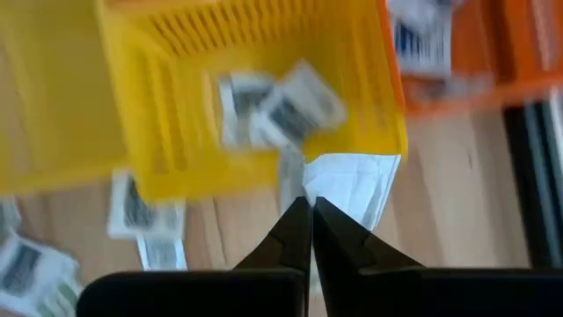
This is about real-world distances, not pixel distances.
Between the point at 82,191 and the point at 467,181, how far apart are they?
0.292m

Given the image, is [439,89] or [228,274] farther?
[439,89]

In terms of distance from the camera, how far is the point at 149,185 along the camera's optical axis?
16.2 cm

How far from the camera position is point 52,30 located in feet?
0.685

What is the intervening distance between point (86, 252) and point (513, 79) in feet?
1.094

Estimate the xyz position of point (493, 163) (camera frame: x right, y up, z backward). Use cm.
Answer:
(15.7, -0.4, -21.6)

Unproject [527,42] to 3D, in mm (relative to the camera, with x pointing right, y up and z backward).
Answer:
(158, 76, -186)

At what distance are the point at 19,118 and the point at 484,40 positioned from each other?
13.53 inches

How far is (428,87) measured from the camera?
0.208 m

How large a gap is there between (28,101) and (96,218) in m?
0.099

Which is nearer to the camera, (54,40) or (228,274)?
(228,274)

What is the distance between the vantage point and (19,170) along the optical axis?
205 millimetres

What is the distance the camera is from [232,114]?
0.691 feet

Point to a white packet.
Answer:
(352,187)

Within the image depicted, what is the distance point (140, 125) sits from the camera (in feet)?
0.543

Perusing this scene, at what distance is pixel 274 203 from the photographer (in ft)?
0.707

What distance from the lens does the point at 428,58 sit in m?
0.207

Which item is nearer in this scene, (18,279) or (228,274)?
(228,274)
